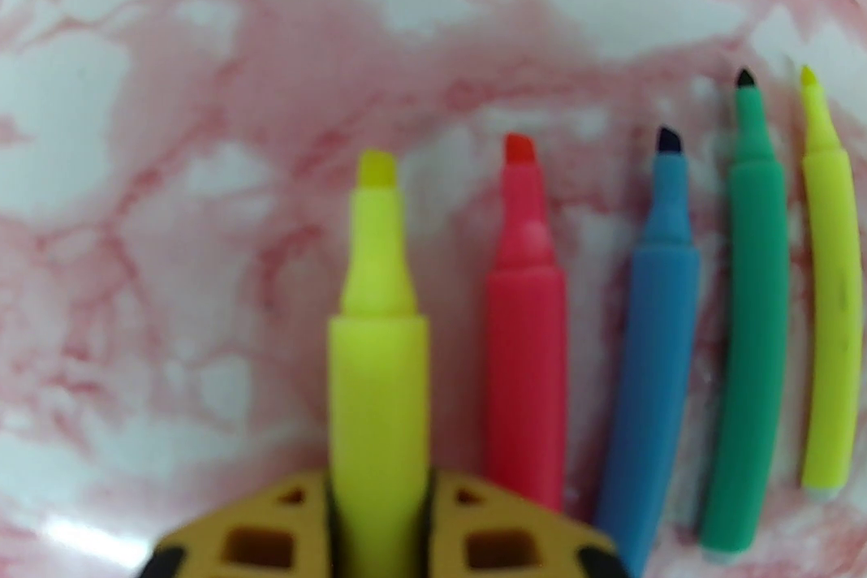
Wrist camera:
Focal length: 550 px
Query: If a visual-servo error is the yellow pen at [376, 334]'s pixel position minus the blue pen at [665, 269]'s, does the x part of that error point right or left?
Result: Left.
Query: A point one quarter of the way from the blue pen at [665, 269] toward the yellow pen at [376, 334] lies on which side of the blue pen at [665, 269], right or left?
Result: Left.
